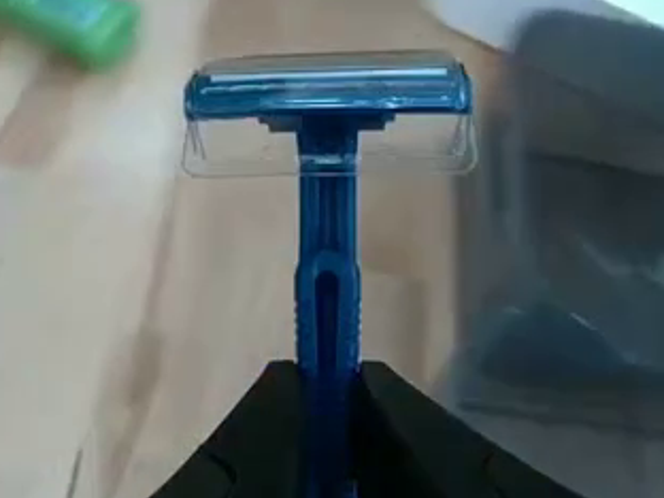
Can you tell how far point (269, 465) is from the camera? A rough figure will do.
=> 3 inches.
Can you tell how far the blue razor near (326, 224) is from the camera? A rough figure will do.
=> 4 inches.
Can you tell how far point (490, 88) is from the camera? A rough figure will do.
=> 15 inches.
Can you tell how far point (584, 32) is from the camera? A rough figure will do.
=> 12 inches.
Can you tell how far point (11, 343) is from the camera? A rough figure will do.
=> 10 inches.
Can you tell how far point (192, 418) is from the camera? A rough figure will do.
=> 10 inches.
